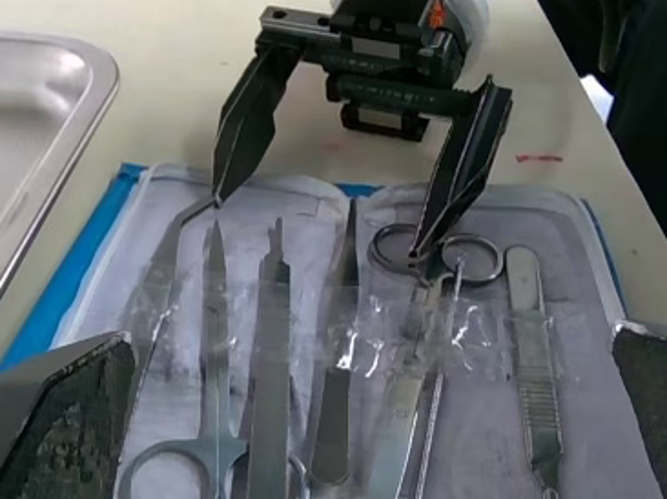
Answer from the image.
[request] Would you say pixel (59,159) is behind pixel (10,385), depth-wise, from the camera's view?
A. No
B. Yes
[reply] B. Yes
[request] Would you say pixel (494,252) is behind pixel (44,399), depth-wise, from the camera's view?
A. Yes
B. No
[reply] A. Yes
[request] Would you say pixel (494,201) is behind pixel (236,356), depth-wise, from the camera's view?
A. Yes
B. No
[reply] A. Yes
[request] What is the distance between pixel (10,385) and pixel (59,159), measured point to point?
A. 74.3 cm
B. 19.5 cm
C. 38.1 cm
[reply] B. 19.5 cm
[request] I'd like the distance from the camera to pixel (485,84).
A. 50.1 cm
B. 26.3 cm
[reply] B. 26.3 cm
